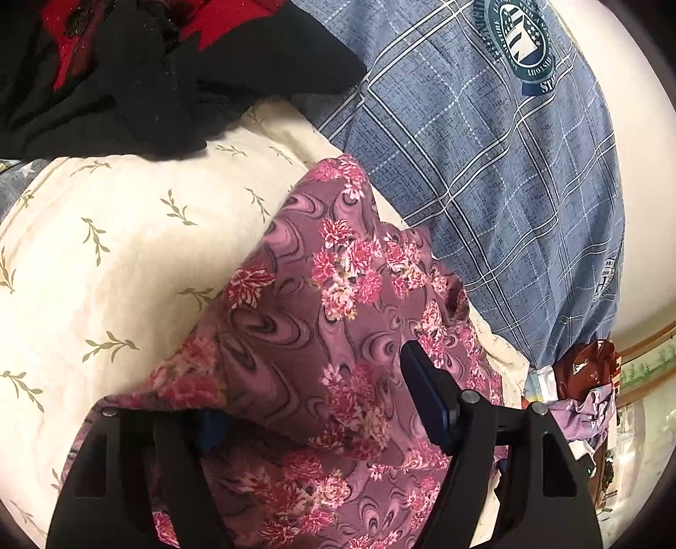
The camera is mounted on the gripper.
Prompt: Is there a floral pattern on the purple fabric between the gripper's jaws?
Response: Yes, the purple fabric has pink flowers on it.

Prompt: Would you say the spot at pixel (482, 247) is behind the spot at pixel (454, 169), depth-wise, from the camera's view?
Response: yes

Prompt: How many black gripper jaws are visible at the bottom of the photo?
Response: Two jaws.

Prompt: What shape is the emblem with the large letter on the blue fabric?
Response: The emblem is round.

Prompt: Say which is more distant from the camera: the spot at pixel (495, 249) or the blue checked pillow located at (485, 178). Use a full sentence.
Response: Depth comparison of the spot at pixel (495, 249) and the blue checked pillow located at (485, 178): the farther is the spot at pixel (495, 249).

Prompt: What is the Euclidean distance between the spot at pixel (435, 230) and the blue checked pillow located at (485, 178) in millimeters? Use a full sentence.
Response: The estimated distance from the blue checked pillow located at (485, 178) to the spot at pixel (435, 230) is 96 millimetres.

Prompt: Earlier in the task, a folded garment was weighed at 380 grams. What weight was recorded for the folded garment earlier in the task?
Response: The folded garment weighed 380 grams.

